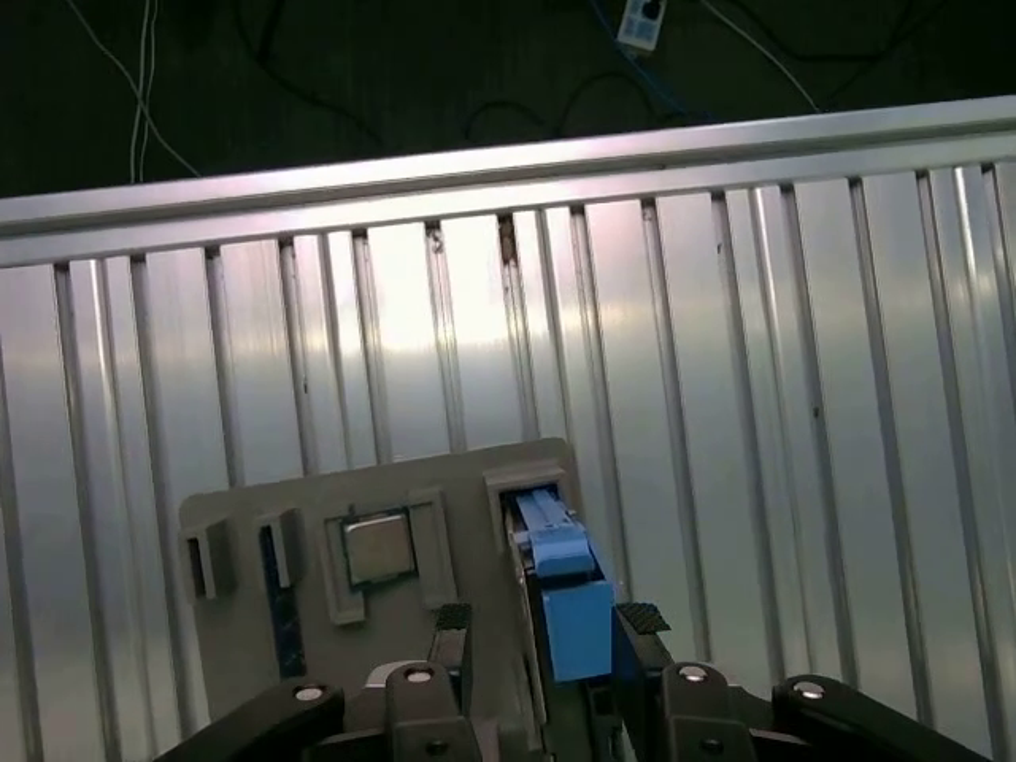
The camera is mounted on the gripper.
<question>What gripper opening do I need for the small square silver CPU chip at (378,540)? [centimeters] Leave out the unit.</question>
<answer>3.3</answer>
